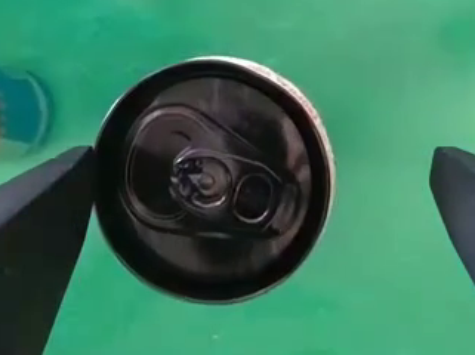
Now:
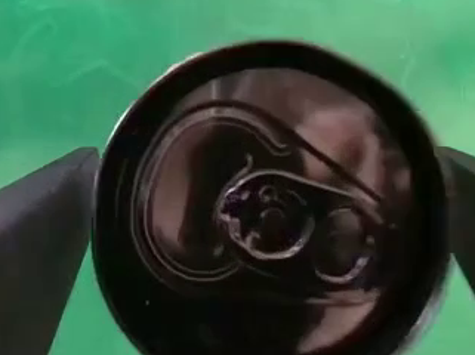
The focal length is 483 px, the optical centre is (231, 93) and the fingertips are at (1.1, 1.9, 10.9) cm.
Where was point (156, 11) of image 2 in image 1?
[187, 12]
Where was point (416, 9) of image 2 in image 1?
out of view
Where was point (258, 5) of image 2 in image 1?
[275, 1]
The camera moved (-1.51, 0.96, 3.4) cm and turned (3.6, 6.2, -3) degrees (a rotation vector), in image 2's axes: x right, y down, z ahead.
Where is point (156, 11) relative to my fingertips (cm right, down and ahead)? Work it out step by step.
Same point in image 1: (187, 12)
Lens distortion: small
With the camera's turn undone = (187, 12) rotated by (-3.6, -6.2, 3) degrees = (138, 38)
Shift in y = 38 − 11 = 27 px
Pixels from centre = 38 − 93 = -55 px
Depth = (focal length × move down − pixels from centre × move ahead) / shift = (483 × 0.96 − (-55) × 3.4) / 27 = (463.68 − (-187)) / 27 = 650.68 / 27 = 24.1 cm
Right of the camera = (x − centre x) × depth / focal length = (156 − 231) × 24.1 / 483 = -3.7 cm
Down from the camera = (y − centre y) × depth / focal length = (11 − 93) × 24.1 / 483 = -4.1 cm
From the fingertips = (right, down, depth) − fingertips = (-3.7, -4.1, 24.1) − (1.1, 1.9, 10.9) = (-4.8, -6.0, 13.2) cm
Is that point where the fingertips would close? no
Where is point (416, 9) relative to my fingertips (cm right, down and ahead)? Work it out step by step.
Same point in image 1: out of view, so can't triangulate
Depth ≈ 23.3 cm
Right of the camera = (x − centre x) × depth / focal length = (416 − 231) × 23.3 / 483 = 8.9 cm
Down from the camera = (y − centre y) × depth / focal length = (9 − 93) × 23.3 / 483 = -4.1 cm
From the fingertips = (right, down, depth) − fingertips = (8.9, -4.1, 23.3) − (1.1, 1.9, 10.9) = (7.8, -6.0, 12.4) cm
Is that point where the fingertips would close? no
